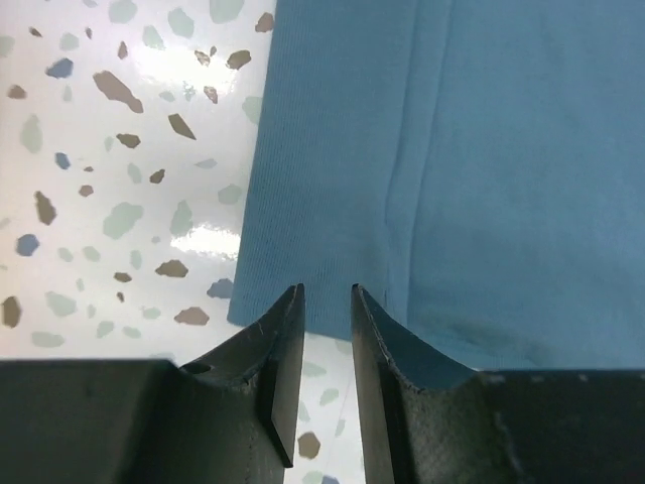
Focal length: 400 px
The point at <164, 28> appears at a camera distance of 207 mm.
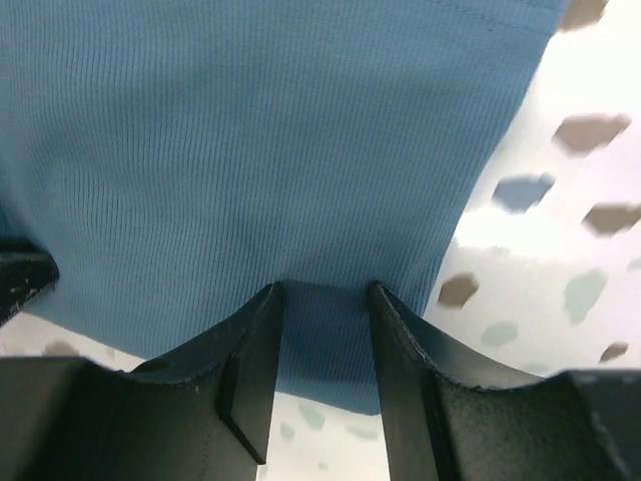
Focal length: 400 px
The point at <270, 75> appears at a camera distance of 123 mm.
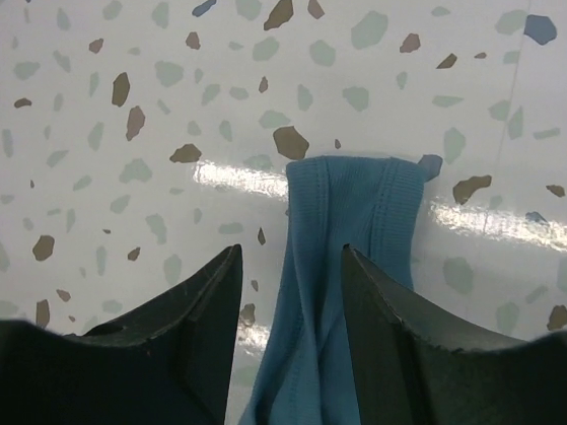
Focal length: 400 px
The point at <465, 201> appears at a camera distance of 189 mm.
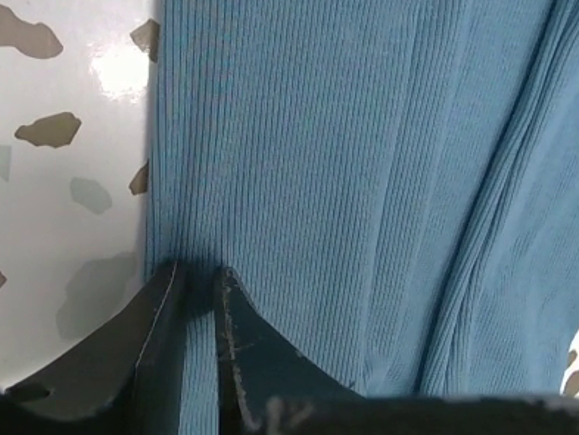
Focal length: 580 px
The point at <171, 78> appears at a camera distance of 127 mm.
